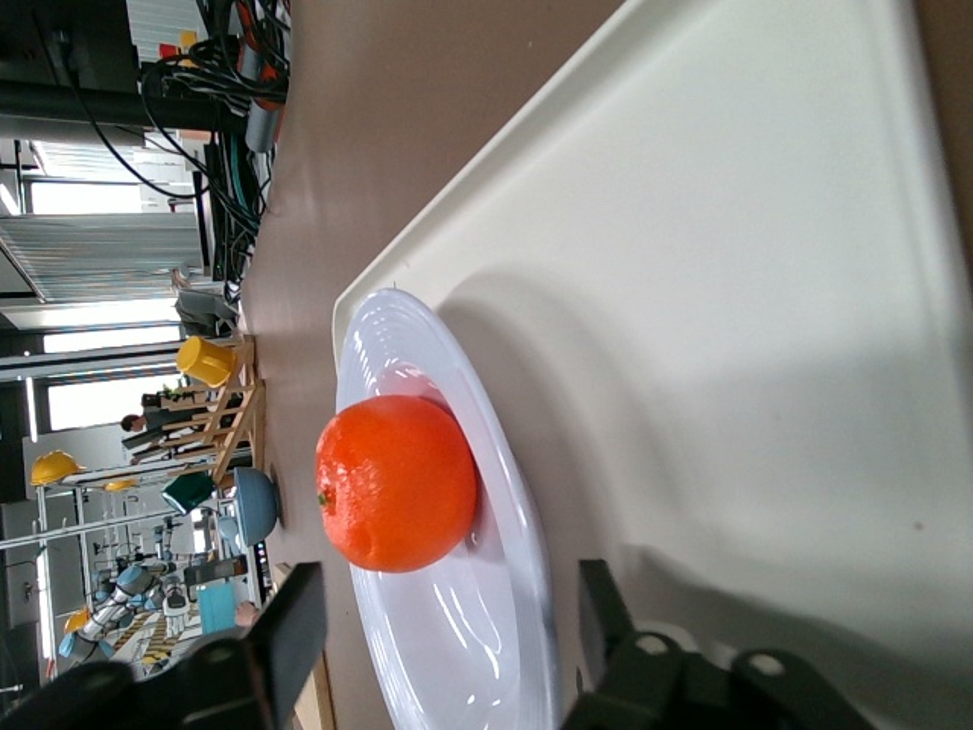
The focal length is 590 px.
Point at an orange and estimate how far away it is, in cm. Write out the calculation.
Location: (397, 472)
Edges: (396, 396), (396, 571)
Apparent span = 571 - 396 = 175 px
Actual span ~ 6.9 cm
Distance = focal length * actual span / apparent span = 590 * 6.9 / 175 = 23.3 cm
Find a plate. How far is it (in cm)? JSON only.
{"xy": [461, 627], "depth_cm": 28.2}
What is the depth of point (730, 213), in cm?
12.7
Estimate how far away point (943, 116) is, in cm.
9.4
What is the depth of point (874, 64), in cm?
9.7
